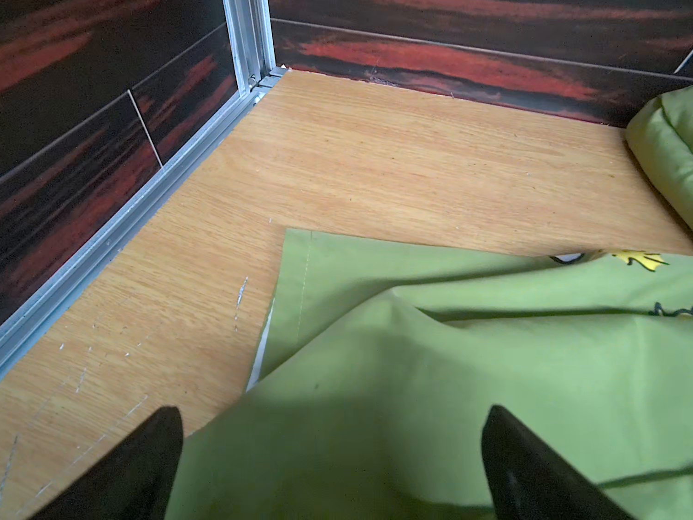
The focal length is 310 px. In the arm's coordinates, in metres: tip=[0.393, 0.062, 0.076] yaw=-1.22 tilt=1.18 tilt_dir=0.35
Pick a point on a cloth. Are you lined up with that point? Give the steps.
Cloth: pixel (610, 344)
Going straight down, the gripper lands at: (324, 468)
Error right in the image ~ 0.134 m
Error up in the image ~ 0.039 m
Image right, in the arm's axes = (cos(yaw), sin(yaw)) = (cos(-1.22), sin(-1.22)) = (0.344, -0.939)
Image up, in the arm's axes = (-sin(yaw), cos(yaw)) = (0.939, 0.344)
Move = error right * image right + error up * image up = 0.134 * (0.344, -0.939) + 0.039 * (0.939, 0.344) = (0.083, -0.112) m
Goal = tip + move = (0.393, 0.062) + (0.083, -0.112) = (0.476, -0.050) m
Length of the move = sqrt(0.083**2 + (-0.112)**2) = 0.139 m
Lined up (within 0.02 m)? 0.139 >= 0.02, so no
